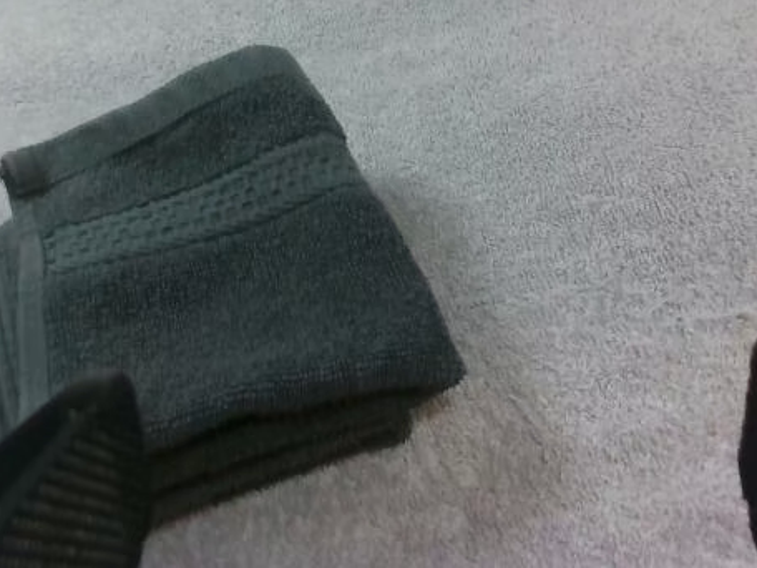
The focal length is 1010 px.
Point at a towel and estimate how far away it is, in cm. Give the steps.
Location: (198, 244)
Edges: (84, 125), (246, 489)
Size in the image = sqrt((246 - 84)^2 + (489 - 125)^2) = 398 px
Real size ≈ 14.8 cm
Depth = focal length * real size / size in the image = 1010 * 14.8 / 398 = 37.6 cm
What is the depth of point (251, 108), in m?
0.37
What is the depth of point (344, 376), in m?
0.31
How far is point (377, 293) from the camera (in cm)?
33.0
